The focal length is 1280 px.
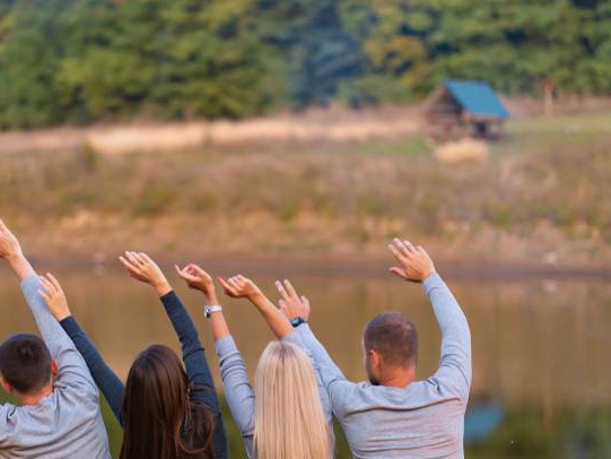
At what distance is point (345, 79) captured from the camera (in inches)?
1832

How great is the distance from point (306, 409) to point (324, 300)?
62.4 feet

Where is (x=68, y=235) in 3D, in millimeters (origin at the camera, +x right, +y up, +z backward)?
(-6463, -164, -34681)

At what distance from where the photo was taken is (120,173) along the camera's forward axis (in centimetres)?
3614

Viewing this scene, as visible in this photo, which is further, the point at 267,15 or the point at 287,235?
the point at 267,15

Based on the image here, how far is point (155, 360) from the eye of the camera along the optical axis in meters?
5.10

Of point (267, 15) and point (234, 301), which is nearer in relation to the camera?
point (234, 301)

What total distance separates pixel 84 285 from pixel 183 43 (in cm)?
2274

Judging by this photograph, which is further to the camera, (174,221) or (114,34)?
(114,34)

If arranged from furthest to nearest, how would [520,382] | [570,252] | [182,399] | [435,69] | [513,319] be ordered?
[435,69] → [570,252] → [513,319] → [520,382] → [182,399]

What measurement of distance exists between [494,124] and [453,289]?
11.1 m

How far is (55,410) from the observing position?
533 centimetres

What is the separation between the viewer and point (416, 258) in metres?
5.81

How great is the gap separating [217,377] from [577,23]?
104 feet

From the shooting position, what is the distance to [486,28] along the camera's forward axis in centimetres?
4408

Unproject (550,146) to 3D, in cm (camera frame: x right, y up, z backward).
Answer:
(614, 208, -3295)

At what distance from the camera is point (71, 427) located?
17.5 ft

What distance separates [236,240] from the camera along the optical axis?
1289 inches

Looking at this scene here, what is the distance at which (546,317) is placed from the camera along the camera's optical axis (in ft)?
69.6

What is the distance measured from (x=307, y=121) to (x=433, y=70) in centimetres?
595

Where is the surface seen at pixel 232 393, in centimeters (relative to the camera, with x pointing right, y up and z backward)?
(-31, -70, -546)

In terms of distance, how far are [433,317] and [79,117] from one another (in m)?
31.9

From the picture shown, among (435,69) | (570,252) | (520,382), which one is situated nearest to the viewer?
(520,382)
